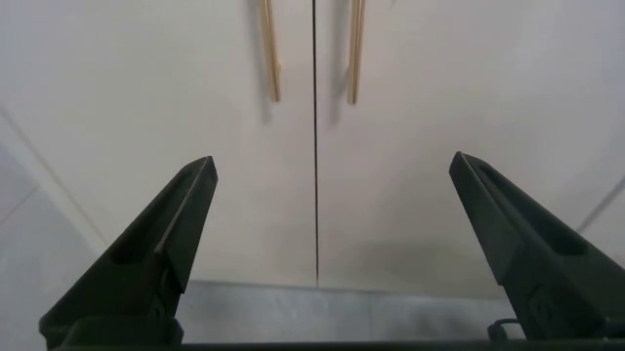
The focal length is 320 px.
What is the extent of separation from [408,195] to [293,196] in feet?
0.511

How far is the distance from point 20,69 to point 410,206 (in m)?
0.469

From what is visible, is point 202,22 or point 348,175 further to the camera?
point 348,175

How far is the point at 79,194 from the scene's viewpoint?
44.1 centimetres

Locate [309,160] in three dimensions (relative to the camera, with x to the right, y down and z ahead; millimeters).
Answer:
(-2, -20, 383)

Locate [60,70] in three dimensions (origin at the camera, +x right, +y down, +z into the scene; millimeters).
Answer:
(-246, -105, 306)

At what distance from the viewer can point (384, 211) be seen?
0.450m

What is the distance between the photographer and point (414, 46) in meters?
0.279

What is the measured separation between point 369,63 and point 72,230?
20.73 inches

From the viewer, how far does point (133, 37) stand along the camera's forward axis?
0.281m

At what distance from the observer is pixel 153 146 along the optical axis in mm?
374

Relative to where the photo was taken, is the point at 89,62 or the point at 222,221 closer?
the point at 89,62

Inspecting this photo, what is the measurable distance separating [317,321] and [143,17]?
2.196ft

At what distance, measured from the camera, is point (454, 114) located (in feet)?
1.078

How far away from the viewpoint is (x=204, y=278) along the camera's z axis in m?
0.625

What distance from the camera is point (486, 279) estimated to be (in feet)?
1.958

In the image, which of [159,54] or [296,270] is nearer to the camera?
[159,54]

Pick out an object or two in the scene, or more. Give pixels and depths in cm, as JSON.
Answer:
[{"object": "double cabinet doors", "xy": [314, 136], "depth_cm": 35.6}]
